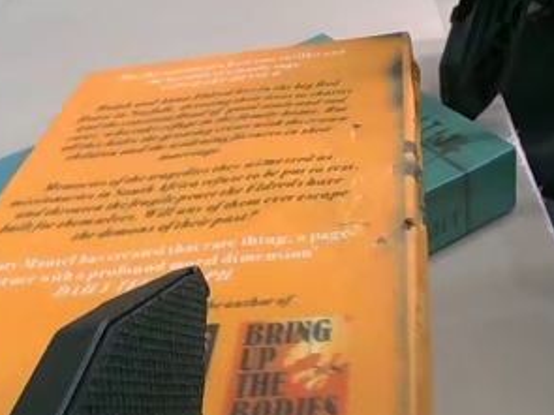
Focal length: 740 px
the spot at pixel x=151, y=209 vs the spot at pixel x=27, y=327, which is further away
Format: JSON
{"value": "spot at pixel x=151, y=209"}
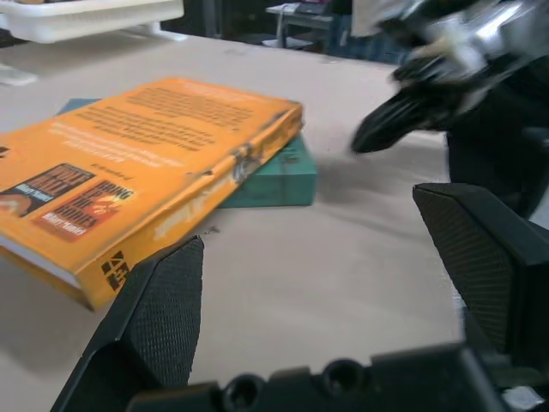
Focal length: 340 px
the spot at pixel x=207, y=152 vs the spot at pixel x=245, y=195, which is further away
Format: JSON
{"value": "spot at pixel x=245, y=195"}
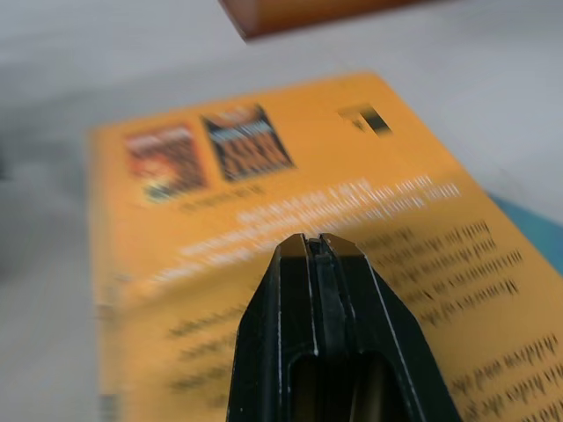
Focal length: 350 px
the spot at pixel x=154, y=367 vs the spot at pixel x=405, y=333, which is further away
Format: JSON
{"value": "spot at pixel x=154, y=367"}
